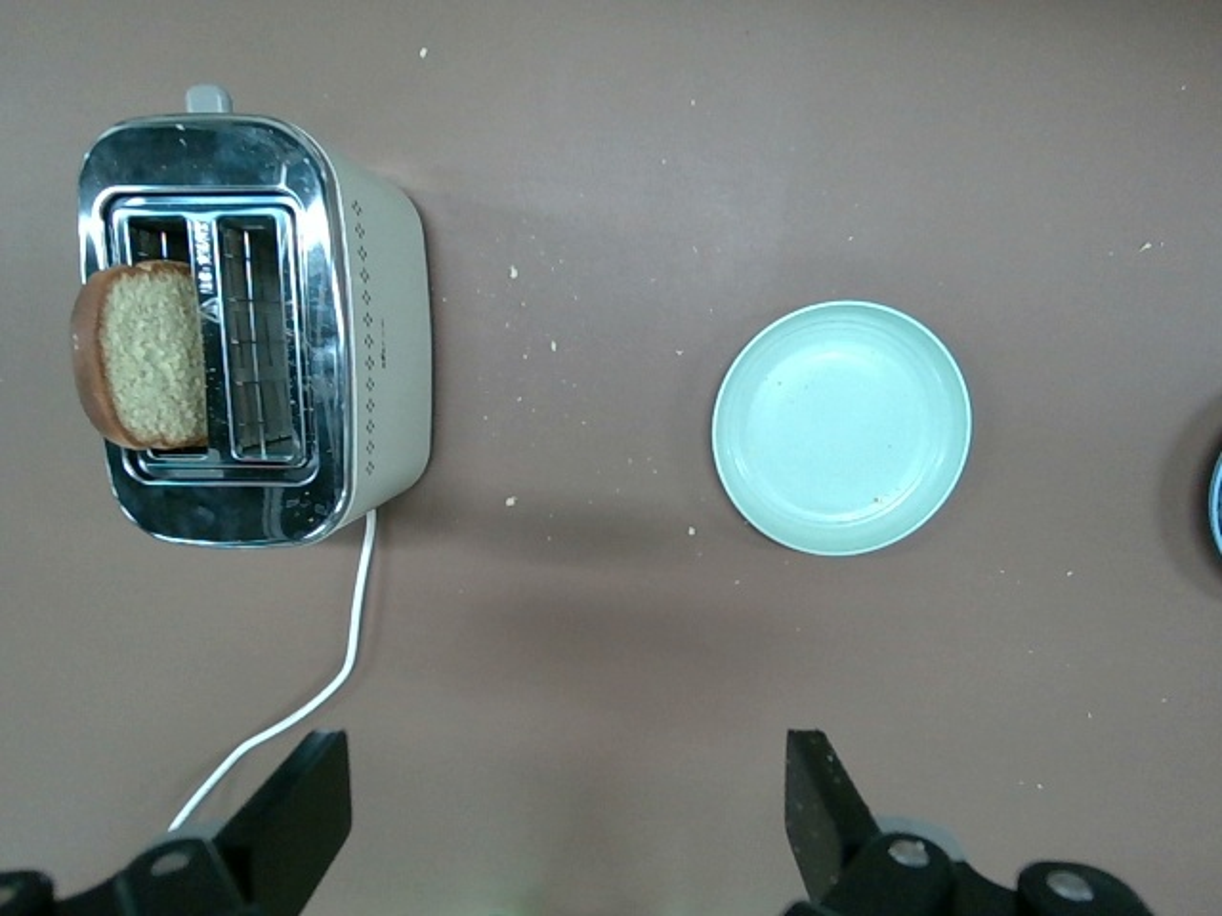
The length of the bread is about 0.10 meters.
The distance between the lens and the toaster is 0.41 meters.
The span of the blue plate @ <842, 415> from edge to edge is 0.20 meters.
